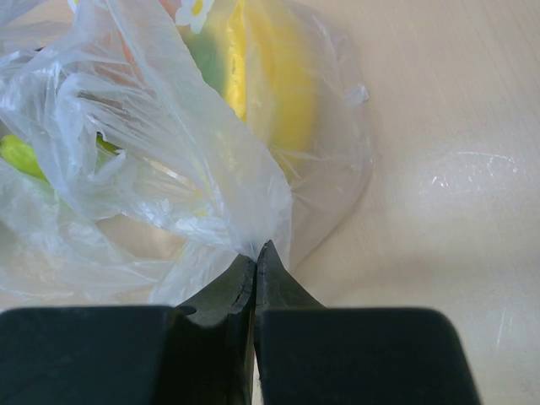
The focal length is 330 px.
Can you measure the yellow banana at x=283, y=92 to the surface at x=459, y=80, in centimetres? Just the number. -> 11.7
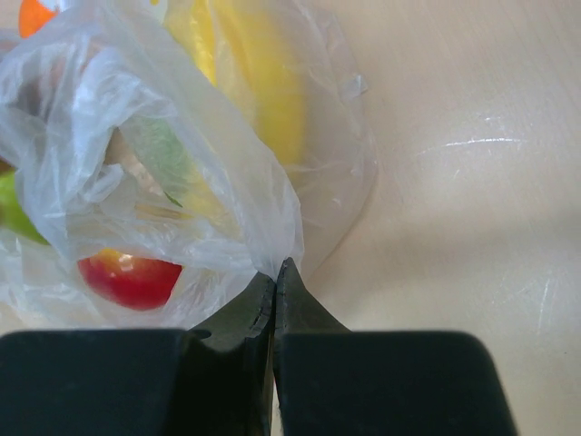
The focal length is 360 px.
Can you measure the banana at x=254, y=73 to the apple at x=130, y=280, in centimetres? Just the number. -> 13.7
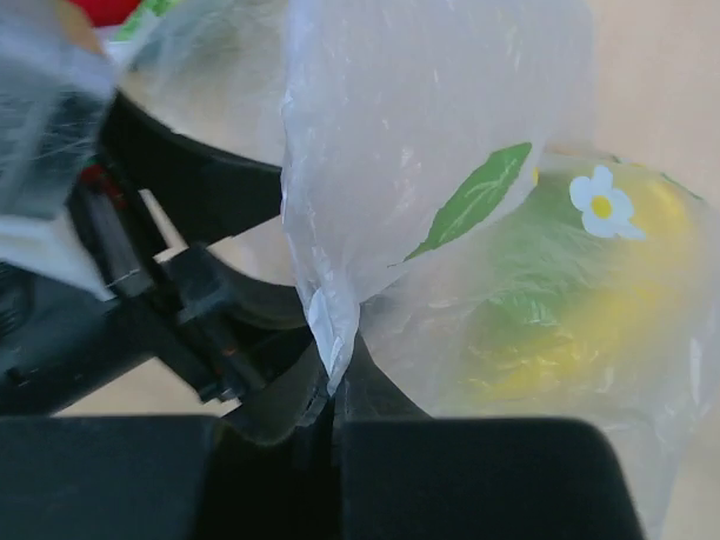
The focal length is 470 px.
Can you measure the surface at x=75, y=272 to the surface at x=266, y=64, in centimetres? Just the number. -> 26.3
